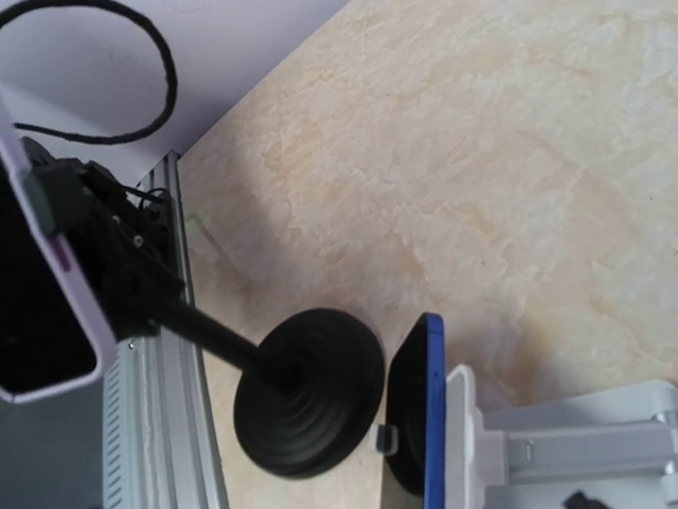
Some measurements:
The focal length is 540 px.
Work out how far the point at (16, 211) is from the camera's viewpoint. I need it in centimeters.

about 18.7 cm

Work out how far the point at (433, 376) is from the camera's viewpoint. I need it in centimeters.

about 21.8 cm

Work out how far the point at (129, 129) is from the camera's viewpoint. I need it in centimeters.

about 72.6 cm

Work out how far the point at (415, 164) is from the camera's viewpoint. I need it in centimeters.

about 39.9 cm

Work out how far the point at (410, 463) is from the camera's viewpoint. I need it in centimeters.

about 22.6 cm

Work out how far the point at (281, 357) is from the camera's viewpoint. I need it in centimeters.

about 33.2 cm

